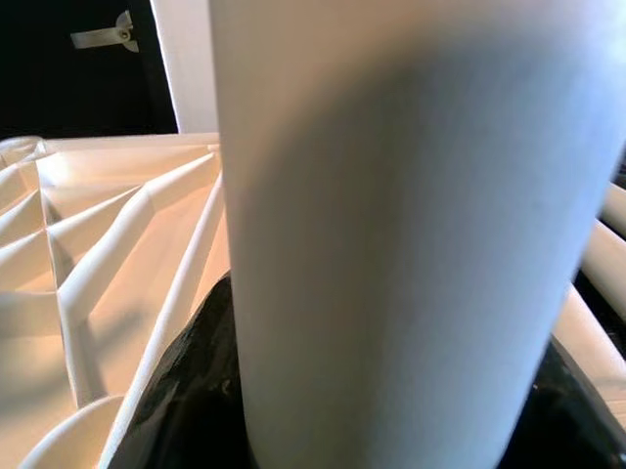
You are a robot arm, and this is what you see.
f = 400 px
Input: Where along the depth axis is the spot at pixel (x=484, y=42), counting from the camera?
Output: approximately 41 millimeters
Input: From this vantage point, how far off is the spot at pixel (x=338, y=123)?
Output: approximately 45 millimeters
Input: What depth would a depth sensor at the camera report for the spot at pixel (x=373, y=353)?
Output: approximately 54 millimeters
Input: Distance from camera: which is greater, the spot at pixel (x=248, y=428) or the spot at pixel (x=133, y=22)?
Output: the spot at pixel (x=133, y=22)
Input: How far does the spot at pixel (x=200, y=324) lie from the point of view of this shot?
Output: approximately 70 millimeters
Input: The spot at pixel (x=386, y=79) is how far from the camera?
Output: approximately 43 millimeters
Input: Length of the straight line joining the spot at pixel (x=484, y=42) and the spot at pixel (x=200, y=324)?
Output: approximately 60 millimeters
